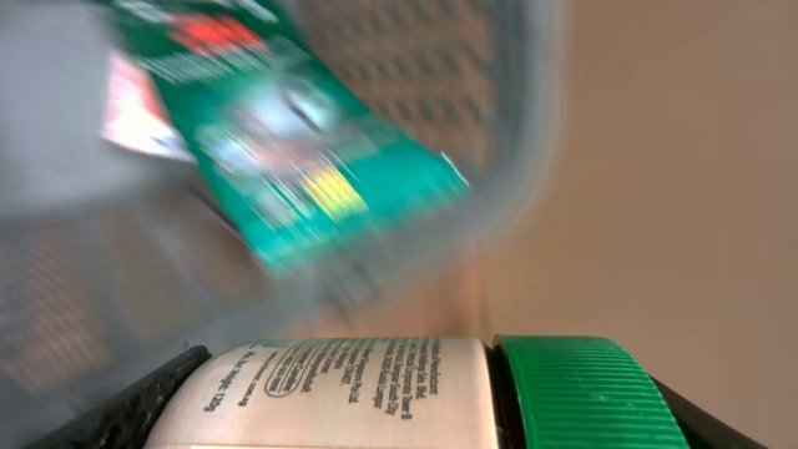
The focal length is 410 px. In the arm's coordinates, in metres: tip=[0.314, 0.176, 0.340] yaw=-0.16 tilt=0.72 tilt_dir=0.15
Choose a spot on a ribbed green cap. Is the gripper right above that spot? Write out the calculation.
Ribbed green cap: at (594, 397)
Where the gripper would land: (153, 187)
Gap right in the picture ≈ 0.006 m
Gap up in the picture ≈ 0.014 m (measured in the arm's xy plane; from this camera angle, the point appears below the landing spot)
Picture right, in the arm's axes = (cos(yaw), sin(yaw)) = (cos(-0.16), sin(-0.16)) = (0.987, -0.159)
Picture up, in the arm's axes = (-sin(yaw), cos(yaw)) = (0.159, 0.987)
Move = gap right × picture right + gap up × picture up = 0.006 × (0.987, -0.159) + 0.014 × (0.159, 0.987) = (0.008, 0.013) m
Goal = tip + move = (0.314, 0.176) + (0.008, 0.013) = (0.322, 0.189) m
Length of the move = √(0.008² + 0.013²) = 0.015 m
Lined up (within 0.02 m)? 0.015 < 0.02, so yes
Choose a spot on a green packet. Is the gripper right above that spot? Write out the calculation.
Green packet: at (288, 150)
Where the gripper would land: (153, 187)
Gap right in the picture ≈ 0.055 m
Gap up in the picture ≈ 0.037 m
Picture right, in the arm's axes = (cos(yaw), sin(yaw)) = (cos(-0.16), sin(-0.16)) = (0.987, -0.159)
Picture up, in the arm's axes = (-sin(yaw), cos(yaw)) = (0.159, 0.987)
Move = gap right × picture right + gap up × picture up = 0.055 × (0.987, -0.159) + 0.037 × (0.159, 0.987) = (0.060, 0.028) m
Goal = tip + move = (0.314, 0.176) + (0.060, 0.028) = (0.374, 0.204) m
Length of the move = √(0.060² + 0.028²) = 0.066 m
Lined up (within 0.02 m)? 0.066 ≥ 0.02, so no
